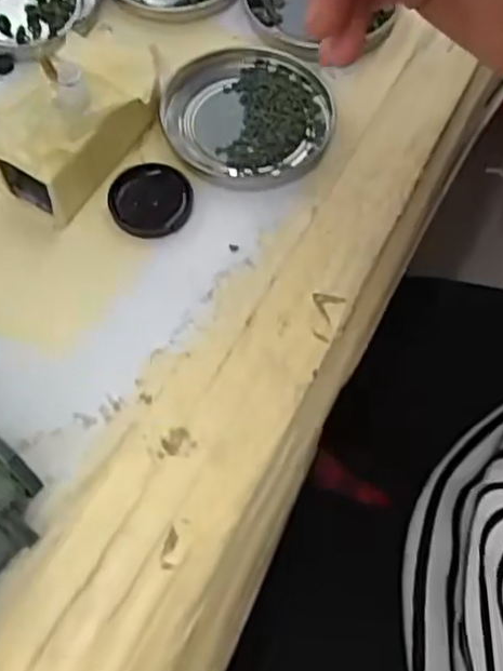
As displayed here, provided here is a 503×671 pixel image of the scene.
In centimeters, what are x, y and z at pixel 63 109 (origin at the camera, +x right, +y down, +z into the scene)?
(-7.7, -9.2, 29.1)

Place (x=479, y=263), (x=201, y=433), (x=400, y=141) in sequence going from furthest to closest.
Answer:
(x=479, y=263) > (x=400, y=141) > (x=201, y=433)

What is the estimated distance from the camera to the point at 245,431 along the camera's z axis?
274mm

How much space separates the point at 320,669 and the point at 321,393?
1.043 ft

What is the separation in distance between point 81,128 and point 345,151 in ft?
0.392

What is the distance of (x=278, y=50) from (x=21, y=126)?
0.133m

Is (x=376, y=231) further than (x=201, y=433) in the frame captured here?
Yes

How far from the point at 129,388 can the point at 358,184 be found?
0.138 meters

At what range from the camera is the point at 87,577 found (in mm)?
245

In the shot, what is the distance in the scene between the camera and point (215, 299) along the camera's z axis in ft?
0.968

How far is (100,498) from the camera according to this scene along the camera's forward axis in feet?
0.851

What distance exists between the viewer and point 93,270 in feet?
0.988

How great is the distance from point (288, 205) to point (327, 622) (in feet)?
1.145

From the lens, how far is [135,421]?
0.273m

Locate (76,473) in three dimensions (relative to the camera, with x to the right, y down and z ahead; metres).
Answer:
(-0.063, 0.049, 0.264)

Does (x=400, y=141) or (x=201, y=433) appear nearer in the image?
(x=201, y=433)

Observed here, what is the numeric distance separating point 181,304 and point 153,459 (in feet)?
0.214

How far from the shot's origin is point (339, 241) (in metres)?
0.310

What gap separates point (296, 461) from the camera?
0.280 meters

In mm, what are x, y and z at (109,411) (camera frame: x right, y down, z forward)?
(-53, 28, 275)

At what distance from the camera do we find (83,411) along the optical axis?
27.3 centimetres

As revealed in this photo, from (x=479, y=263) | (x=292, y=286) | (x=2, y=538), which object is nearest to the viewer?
(x=2, y=538)

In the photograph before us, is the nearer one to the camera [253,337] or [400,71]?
[253,337]
